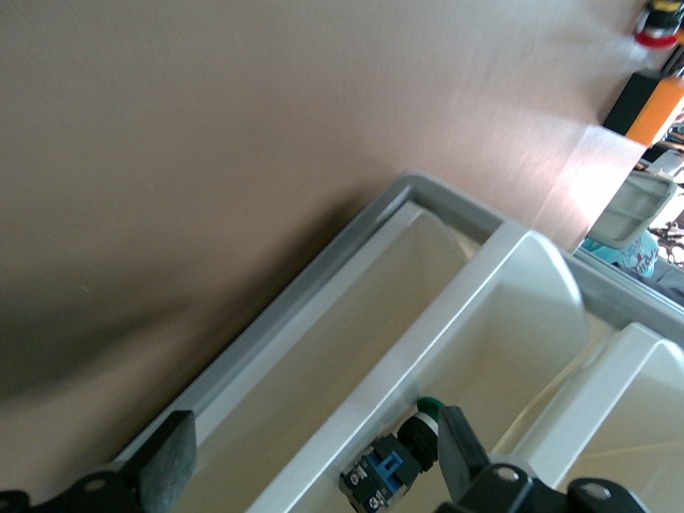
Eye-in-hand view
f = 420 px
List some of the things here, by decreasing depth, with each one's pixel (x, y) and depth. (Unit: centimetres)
1. orange and black box: [650, 102], 55.2 cm
2. white plastic bin: [501, 331], 25.3 cm
3. white plastic bin: [620, 419], 24.3 cm
4. white plastic bin: [275, 405], 23.1 cm

